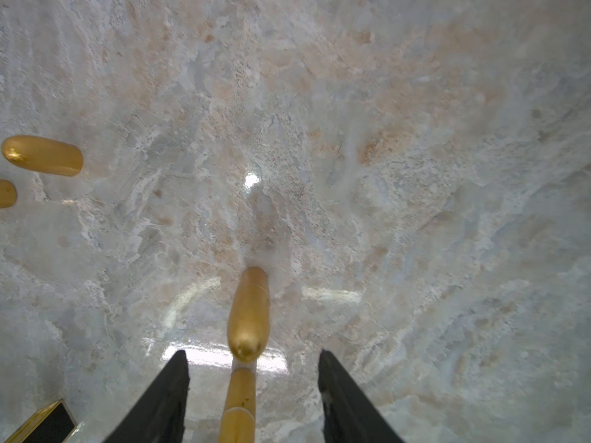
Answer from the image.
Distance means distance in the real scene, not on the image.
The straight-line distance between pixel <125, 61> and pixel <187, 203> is 9.1 cm.
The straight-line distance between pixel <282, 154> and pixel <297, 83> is 4.2 cm.
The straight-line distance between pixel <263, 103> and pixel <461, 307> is 17.9 cm.
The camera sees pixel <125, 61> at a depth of 14.1 cm.
